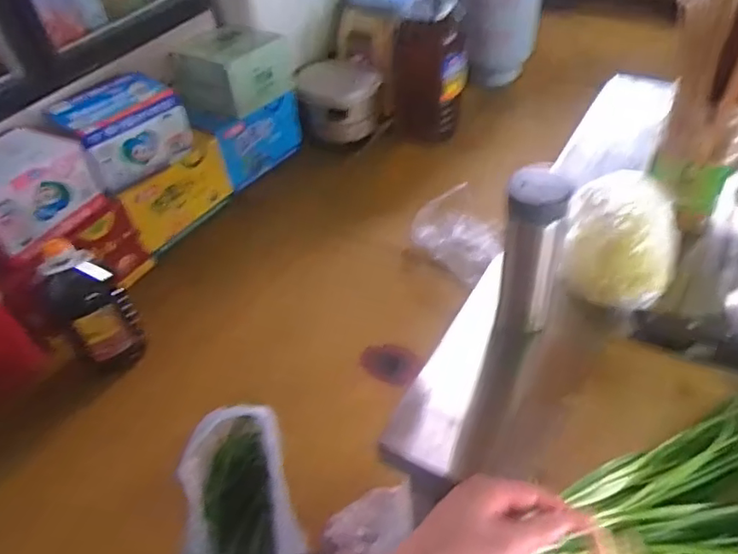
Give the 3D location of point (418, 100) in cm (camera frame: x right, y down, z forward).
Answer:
(17.2, -60.6, 200.0)

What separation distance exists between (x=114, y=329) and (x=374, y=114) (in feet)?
3.739

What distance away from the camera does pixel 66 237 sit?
1.372 metres

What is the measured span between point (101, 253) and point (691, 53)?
134.5 centimetres

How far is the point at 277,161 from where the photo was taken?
1.951 m

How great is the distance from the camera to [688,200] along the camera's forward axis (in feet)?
2.355

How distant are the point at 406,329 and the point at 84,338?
86.7 cm

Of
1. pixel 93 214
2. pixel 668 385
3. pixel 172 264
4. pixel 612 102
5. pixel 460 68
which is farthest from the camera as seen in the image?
pixel 460 68

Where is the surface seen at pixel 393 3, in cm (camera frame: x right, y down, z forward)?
(8.2, -87.8, 189.2)

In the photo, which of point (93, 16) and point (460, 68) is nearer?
point (93, 16)

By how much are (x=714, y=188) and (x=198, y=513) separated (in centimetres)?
86.8

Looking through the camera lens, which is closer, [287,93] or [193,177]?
[193,177]

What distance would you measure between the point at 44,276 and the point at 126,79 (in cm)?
61.8

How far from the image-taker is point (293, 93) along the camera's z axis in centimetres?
192.5

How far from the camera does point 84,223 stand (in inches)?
56.12

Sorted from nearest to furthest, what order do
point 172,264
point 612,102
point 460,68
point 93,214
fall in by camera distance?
point 612,102
point 93,214
point 172,264
point 460,68

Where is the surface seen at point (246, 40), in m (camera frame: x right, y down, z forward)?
(-0.378, -0.727, 1.816)

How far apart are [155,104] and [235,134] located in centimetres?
26.7

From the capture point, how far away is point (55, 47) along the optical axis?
146.1cm

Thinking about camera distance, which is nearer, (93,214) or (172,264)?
(93,214)

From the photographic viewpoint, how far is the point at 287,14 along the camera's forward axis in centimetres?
205.4

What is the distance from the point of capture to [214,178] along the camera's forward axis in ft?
5.758

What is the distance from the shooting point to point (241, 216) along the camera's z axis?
1.807 m
